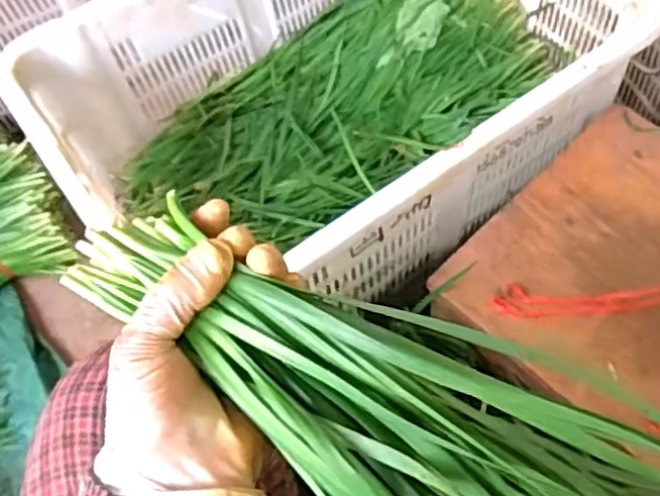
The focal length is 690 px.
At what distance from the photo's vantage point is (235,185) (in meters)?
0.898

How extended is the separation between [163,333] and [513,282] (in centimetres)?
44.1

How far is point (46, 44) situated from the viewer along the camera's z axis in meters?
0.824

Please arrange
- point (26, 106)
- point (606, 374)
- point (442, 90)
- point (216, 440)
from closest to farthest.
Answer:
point (216, 440) < point (606, 374) < point (26, 106) < point (442, 90)

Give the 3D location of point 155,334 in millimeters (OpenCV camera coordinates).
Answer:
(-76, 38, 315)

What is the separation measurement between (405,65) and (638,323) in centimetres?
48.8

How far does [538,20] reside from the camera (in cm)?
93.2

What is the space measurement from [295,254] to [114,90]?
419 millimetres

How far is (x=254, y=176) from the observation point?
904 mm

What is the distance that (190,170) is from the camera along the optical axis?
92.9cm

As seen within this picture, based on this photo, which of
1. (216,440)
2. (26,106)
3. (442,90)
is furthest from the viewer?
(442,90)

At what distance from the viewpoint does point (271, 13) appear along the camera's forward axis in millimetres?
982

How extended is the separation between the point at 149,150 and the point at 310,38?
27.9 centimetres

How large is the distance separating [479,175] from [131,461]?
0.560m

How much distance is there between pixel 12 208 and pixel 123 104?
0.774 ft

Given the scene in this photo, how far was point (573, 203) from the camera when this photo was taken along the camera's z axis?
71.2cm

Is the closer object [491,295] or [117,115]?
[491,295]

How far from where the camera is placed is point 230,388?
32.4 centimetres

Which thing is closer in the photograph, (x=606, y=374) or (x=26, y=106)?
(x=606, y=374)

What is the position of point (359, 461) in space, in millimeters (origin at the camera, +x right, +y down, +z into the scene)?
(14, 93, 304)

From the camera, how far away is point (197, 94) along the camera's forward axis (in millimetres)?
992

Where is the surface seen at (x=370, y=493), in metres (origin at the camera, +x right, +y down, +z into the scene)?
(0.019, 0.109, 0.307)
